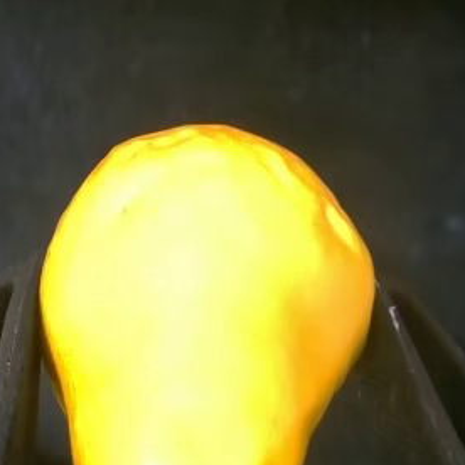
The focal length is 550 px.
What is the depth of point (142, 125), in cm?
15.5
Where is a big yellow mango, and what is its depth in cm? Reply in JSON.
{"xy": [209, 285], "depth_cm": 8.8}
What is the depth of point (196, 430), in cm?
7.9
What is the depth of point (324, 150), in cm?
15.4
